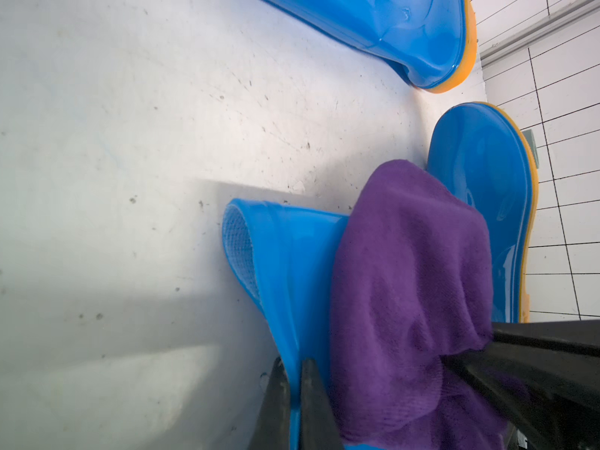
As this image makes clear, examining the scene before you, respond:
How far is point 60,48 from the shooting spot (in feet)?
0.235

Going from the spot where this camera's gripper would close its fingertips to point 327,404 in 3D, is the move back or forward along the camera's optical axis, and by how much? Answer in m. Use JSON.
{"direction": "back", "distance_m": 0.023}

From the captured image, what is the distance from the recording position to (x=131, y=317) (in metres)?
0.078

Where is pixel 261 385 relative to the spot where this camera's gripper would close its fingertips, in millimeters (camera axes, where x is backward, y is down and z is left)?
(-17, 17, 11)

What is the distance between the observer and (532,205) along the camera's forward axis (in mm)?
209

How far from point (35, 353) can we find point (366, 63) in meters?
0.256

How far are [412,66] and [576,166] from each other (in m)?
0.657

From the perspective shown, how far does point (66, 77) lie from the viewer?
72mm

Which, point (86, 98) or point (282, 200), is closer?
point (86, 98)

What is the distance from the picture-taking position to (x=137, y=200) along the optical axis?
0.082 meters

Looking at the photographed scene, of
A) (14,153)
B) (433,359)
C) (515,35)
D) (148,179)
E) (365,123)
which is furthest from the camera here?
(515,35)

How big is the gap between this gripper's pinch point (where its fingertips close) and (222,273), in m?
0.041

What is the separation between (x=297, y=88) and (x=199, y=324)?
12.8 cm

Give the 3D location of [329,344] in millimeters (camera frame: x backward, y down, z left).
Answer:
(-98, 43, -11)

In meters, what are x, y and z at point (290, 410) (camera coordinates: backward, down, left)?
(-0.076, 0.053, 0.003)

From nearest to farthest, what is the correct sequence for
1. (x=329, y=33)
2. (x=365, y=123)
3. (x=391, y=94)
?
(x=329, y=33)
(x=365, y=123)
(x=391, y=94)

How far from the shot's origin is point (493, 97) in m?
0.743

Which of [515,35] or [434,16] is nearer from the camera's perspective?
[434,16]

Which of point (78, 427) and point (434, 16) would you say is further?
point (434, 16)

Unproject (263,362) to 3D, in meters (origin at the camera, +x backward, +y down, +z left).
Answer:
(-0.114, 0.059, 0.017)

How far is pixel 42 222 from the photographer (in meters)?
0.065

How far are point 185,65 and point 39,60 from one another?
46 mm

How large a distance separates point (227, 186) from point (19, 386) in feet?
0.269

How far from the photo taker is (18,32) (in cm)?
6.6

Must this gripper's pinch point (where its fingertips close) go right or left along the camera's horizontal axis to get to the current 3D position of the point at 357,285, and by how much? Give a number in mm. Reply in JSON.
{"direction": "right", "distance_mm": 28}

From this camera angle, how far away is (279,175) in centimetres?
12.8

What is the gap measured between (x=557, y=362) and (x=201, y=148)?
0.577ft
